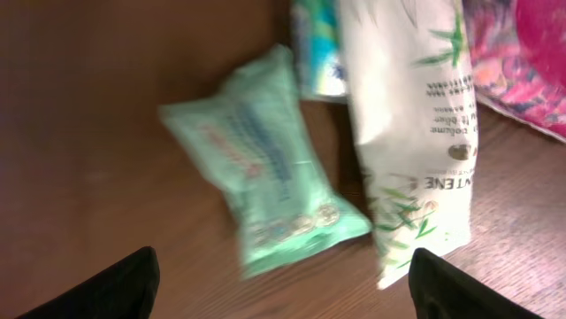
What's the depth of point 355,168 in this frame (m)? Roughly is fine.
0.19

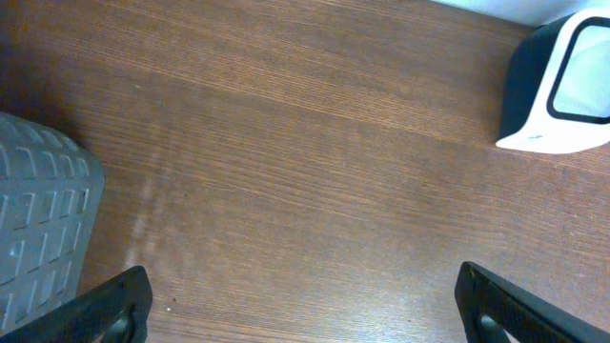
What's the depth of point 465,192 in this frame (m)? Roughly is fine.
0.35

